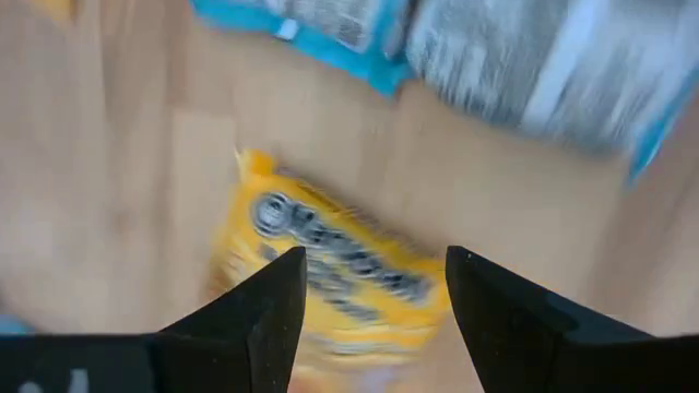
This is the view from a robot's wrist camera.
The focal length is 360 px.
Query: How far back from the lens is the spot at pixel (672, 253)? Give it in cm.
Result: 16.3 cm
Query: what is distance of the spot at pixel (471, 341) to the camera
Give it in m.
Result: 0.089 m
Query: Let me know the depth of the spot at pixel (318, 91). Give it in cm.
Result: 18.8 cm
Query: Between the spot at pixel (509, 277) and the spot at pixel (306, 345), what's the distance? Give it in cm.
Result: 17.9 cm
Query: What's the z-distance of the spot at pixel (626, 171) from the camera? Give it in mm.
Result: 160 mm
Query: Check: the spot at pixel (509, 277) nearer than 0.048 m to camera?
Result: no
